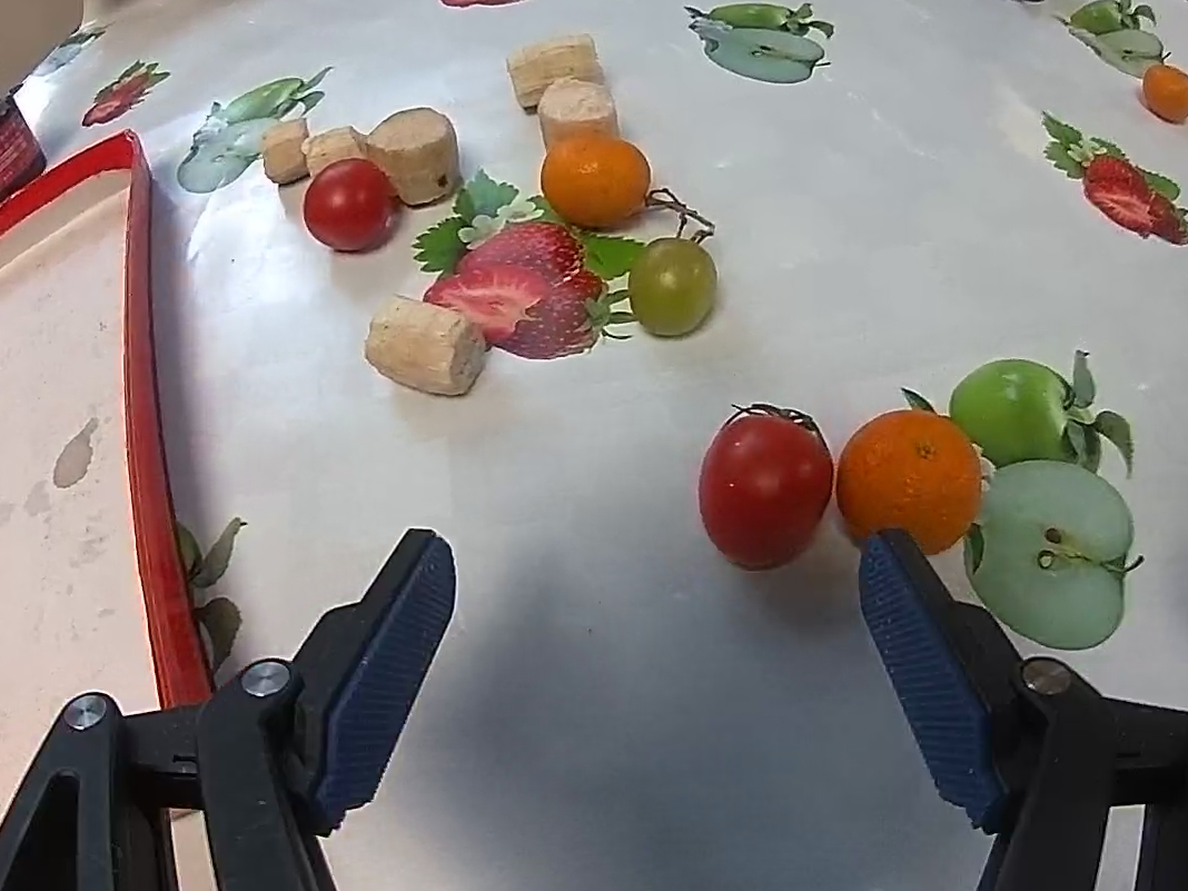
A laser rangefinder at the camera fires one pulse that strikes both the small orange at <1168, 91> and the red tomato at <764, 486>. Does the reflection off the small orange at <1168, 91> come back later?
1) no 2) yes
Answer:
2)
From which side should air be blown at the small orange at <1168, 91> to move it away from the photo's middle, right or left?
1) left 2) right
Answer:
1)
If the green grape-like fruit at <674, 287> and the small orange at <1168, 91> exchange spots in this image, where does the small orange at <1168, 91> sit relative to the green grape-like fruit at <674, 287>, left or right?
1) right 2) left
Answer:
2)
